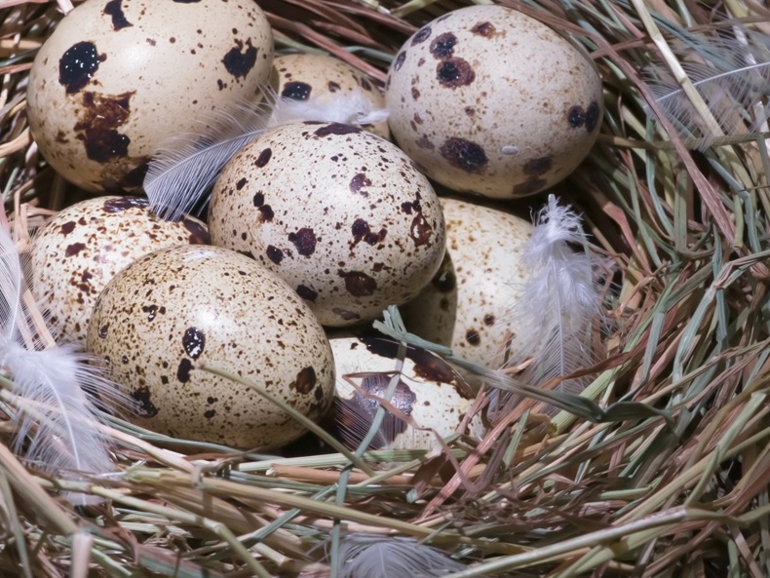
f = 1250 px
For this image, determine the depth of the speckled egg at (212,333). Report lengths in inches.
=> 6 inches.
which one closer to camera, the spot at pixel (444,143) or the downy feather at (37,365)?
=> The downy feather at (37,365).
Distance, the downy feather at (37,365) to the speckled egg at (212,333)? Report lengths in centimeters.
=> 2 centimeters.
